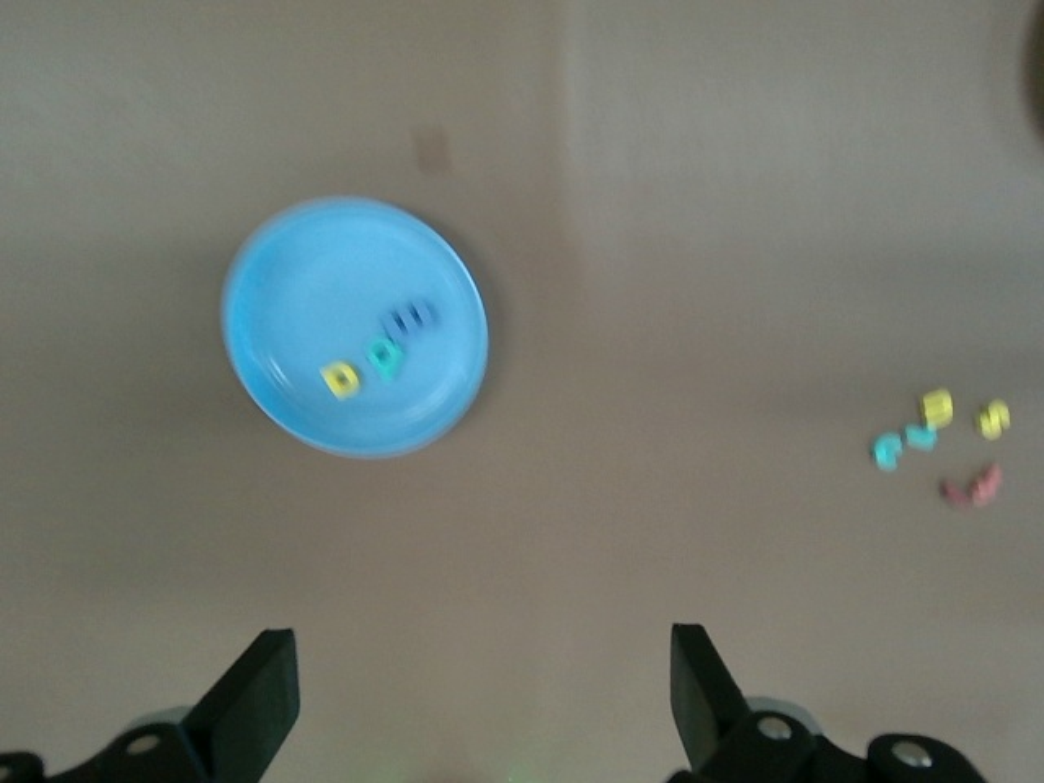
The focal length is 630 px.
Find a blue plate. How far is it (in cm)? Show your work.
Pixel: (353, 317)
Endpoints: (258, 230), (452, 424)
Size in pixels = sqrt((452 - 258)**2 + (424 - 230)**2) = 274 px
Physical size ~ 20.3 cm
Distance = focal length * physical size / size in pixels = 630 * 20.3 / 274 = 46.7 cm
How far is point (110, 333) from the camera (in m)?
0.50
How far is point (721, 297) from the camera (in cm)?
51.1
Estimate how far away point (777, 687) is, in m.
0.65
